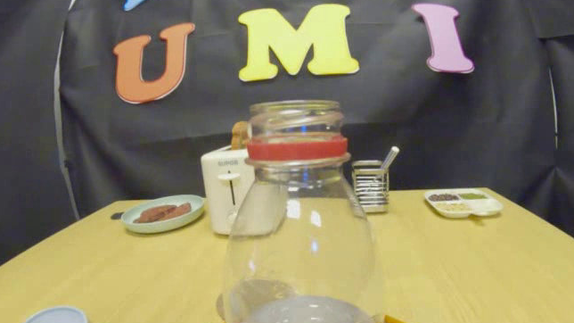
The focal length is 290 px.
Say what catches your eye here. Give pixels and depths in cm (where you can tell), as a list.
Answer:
- bottle (304, 272): 8.4 cm
- green plate (143, 227): 54.9 cm
- white divided tray (464, 203): 49.4 cm
- metal holder (371, 186): 55.8 cm
- wooden table (528, 281): 24.2 cm
- red ring (297, 148)

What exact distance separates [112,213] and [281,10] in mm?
862

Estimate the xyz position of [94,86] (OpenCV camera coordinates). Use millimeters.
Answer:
(-769, -384, 957)

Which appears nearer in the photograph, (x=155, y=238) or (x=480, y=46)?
(x=155, y=238)

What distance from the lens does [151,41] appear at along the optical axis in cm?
90.7

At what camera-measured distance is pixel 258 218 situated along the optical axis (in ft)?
0.306

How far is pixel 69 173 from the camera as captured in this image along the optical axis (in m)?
1.004

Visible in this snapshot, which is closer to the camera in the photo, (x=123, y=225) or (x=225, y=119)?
(x=123, y=225)

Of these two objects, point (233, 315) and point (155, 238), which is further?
point (155, 238)

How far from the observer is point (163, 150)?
0.903 m

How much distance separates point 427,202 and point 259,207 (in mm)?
546

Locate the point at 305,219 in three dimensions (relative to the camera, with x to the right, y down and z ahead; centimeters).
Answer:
(0.6, 2.0, 8.9)

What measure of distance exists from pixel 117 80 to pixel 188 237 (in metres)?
0.824

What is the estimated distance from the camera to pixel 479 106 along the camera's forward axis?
0.727 meters

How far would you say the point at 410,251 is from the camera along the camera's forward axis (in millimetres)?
373

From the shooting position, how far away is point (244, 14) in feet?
2.754

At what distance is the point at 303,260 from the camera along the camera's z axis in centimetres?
8.5

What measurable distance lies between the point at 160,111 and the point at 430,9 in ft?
3.107
